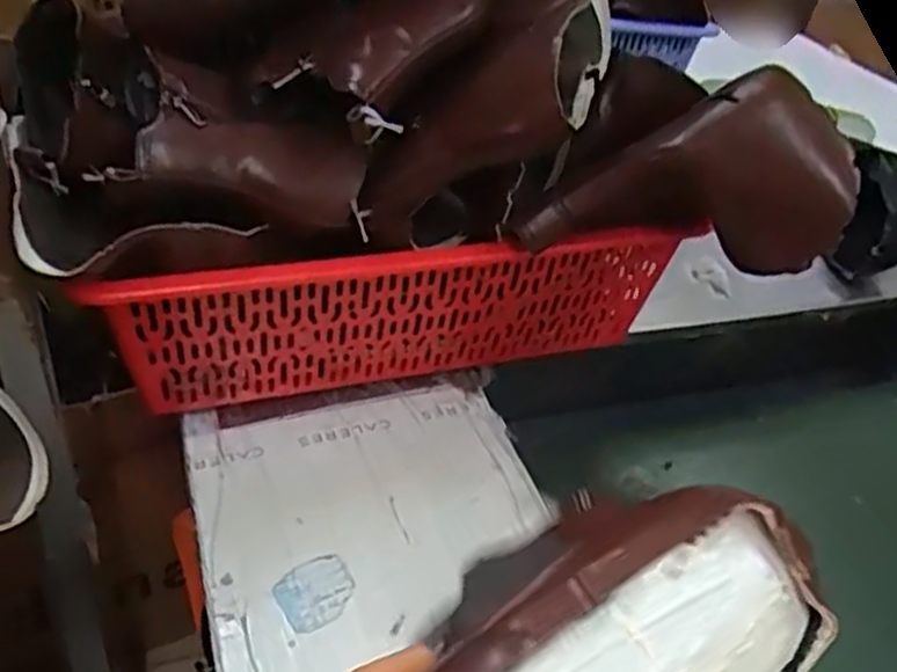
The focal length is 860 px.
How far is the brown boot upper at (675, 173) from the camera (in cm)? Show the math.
Edges: (569, 152), (860, 182)
Physical span ≈ 19.1 cm
Apparent span = √((860 - 569)² + (182 - 152)²) = 293 px
Depth = focal length · physical span / apparent span = 860 · 19.1 / 293 = 56.1 cm
